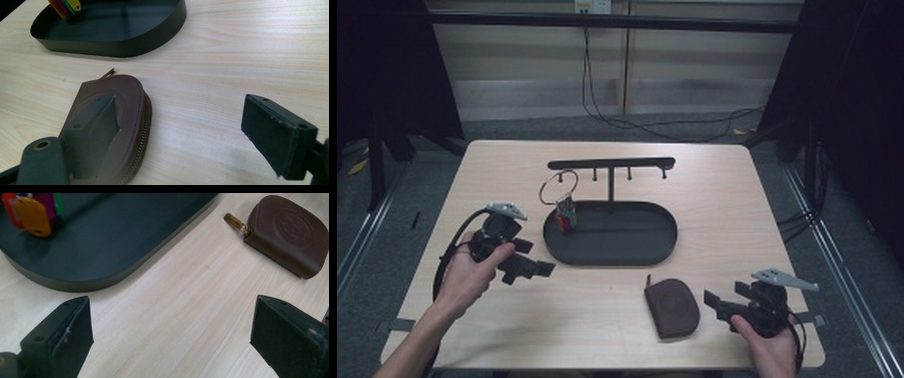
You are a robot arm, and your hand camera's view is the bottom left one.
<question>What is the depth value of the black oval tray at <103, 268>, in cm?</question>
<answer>The depth is 22.0 cm.</answer>
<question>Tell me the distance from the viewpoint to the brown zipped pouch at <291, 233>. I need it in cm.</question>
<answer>It's about 27.1 cm away.</answer>
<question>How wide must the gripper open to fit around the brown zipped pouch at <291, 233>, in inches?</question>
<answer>I'd put it at 4.2 in.</answer>
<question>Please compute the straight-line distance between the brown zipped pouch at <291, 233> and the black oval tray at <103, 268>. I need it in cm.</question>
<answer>23.2 cm or so.</answer>
